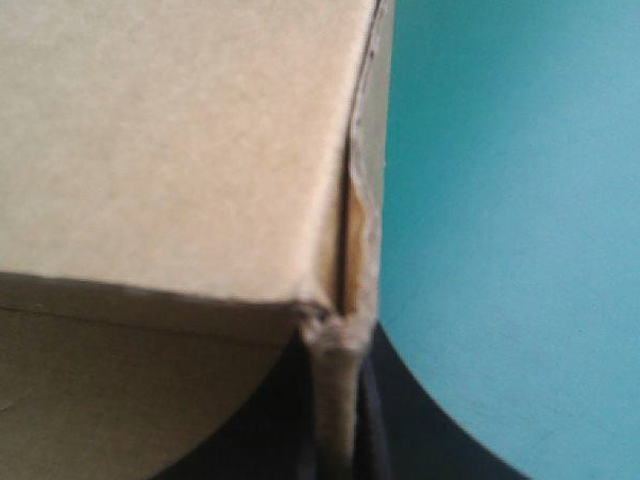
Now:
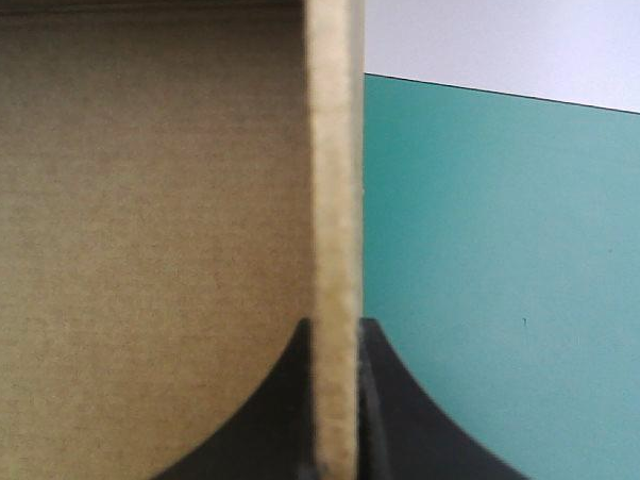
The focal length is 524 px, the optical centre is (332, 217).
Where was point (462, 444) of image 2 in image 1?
on the gripper
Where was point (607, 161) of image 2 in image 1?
out of view
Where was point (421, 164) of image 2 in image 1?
[592, 56]
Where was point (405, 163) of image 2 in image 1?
[567, 52]
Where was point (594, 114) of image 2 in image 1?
out of view
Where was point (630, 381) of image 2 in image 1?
out of view
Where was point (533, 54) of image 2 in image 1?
out of view
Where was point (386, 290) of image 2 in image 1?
[531, 218]
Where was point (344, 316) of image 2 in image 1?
moved
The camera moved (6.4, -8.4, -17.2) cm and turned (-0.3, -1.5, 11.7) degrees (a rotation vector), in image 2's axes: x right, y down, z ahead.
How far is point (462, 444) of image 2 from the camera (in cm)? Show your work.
Match in image 1: it moves with the camera, so can't triangulate
Depth ≈ 7.3 cm
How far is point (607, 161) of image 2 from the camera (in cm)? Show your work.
Match in image 1: out of view, so can't triangulate
Depth ≈ 45.3 cm
